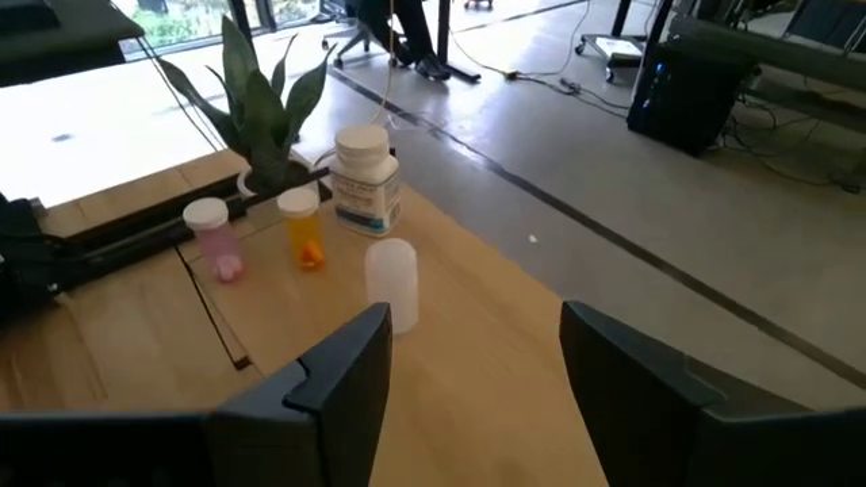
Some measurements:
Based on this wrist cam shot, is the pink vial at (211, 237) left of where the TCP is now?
yes
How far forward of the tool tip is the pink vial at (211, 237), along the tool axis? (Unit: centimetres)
18.1
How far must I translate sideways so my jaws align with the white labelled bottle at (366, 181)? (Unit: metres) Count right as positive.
-0.068
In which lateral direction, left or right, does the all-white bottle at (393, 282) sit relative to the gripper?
left
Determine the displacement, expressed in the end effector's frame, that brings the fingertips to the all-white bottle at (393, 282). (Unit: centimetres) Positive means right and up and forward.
[-4.0, -6.1, 14.6]
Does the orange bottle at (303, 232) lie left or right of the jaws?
left
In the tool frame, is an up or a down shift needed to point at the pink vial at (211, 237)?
down
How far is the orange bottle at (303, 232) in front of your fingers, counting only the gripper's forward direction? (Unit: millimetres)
202
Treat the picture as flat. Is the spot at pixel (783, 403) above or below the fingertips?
below
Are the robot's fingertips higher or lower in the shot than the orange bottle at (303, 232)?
lower
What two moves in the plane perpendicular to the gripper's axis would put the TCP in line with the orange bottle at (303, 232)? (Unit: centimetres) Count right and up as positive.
[-11.0, -4.8]
